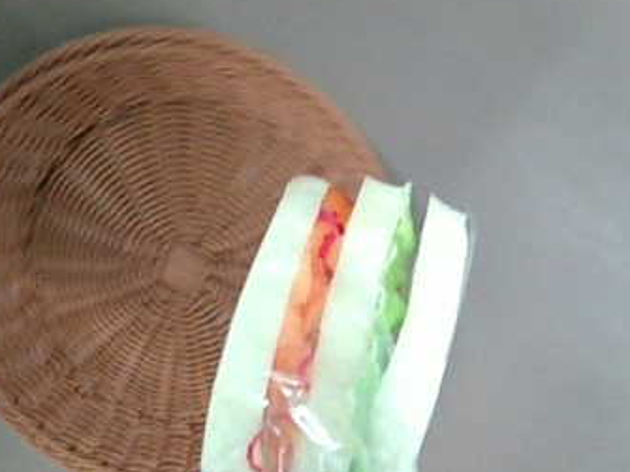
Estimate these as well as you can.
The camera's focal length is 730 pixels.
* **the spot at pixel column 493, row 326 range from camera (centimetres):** 49.2
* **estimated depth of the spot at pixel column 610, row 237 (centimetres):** 47.6
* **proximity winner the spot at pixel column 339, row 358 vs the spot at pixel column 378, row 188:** spot at pixel column 339, row 358
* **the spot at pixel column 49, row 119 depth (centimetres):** 48.0
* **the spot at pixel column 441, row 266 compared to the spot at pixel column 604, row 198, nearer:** spot at pixel column 441, row 266
